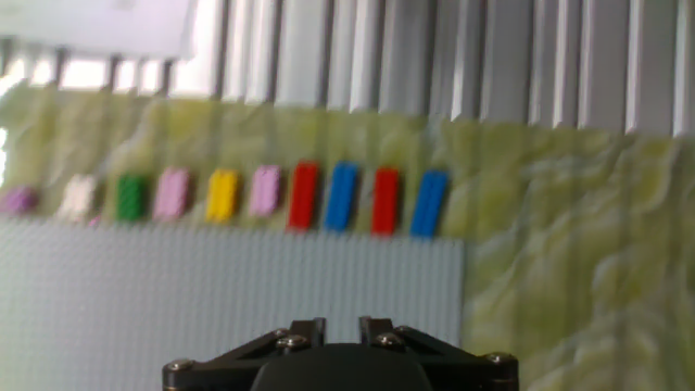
Swinging the camera to the left, is the yellow brick seen at <225, 177> lost from view earlier or later than the middle of the current shot?

Later.

To get the yellow brick seen at <225, 177> out of the picture by the shortest sideways route, do I slide it left or right?

Left.

